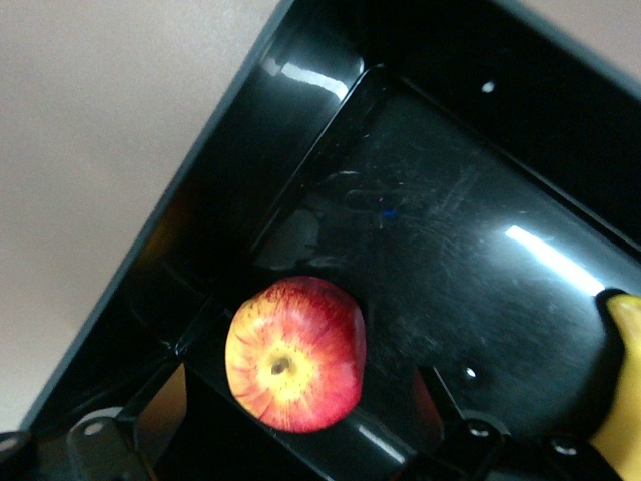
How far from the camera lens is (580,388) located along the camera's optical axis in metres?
0.212

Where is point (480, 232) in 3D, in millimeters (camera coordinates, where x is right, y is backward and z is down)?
(86, -213, -7)

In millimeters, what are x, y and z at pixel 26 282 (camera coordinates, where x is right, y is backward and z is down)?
(-213, -276, 27)

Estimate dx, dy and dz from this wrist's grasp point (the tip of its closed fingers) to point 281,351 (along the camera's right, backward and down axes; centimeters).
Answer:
(-0.8, -0.5, -1.6)

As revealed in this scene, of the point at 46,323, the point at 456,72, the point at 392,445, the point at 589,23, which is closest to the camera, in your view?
the point at 456,72

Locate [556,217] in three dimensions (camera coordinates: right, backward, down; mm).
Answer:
(124, -205, -14)

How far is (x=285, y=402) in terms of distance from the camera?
170 millimetres

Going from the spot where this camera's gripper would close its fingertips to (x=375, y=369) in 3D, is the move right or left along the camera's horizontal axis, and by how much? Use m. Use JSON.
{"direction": "right", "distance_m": 0.041}

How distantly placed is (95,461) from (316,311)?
0.097m

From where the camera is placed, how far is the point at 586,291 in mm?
206

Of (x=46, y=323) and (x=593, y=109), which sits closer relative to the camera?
(x=593, y=109)

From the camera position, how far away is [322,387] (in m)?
0.167

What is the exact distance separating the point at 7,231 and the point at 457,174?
30.6cm

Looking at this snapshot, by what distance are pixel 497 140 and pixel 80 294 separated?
28.3 cm

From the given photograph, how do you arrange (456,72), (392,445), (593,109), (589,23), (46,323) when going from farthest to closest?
(46,323)
(392,445)
(589,23)
(456,72)
(593,109)

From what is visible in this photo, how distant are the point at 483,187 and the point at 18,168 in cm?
30.5

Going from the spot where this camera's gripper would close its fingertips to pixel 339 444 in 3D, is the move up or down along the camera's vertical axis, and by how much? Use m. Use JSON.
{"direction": "down", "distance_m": 0.063}

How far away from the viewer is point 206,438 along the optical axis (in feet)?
0.717

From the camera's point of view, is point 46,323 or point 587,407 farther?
point 46,323

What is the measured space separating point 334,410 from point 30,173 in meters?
0.259

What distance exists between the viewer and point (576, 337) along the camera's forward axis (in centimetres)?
20.9

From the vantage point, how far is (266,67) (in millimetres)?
133

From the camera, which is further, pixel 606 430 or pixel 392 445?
pixel 392 445

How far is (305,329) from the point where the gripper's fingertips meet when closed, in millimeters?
26

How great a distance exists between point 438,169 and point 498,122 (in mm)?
40

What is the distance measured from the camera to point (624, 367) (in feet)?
0.645

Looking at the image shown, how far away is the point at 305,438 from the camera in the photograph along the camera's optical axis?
0.246 meters
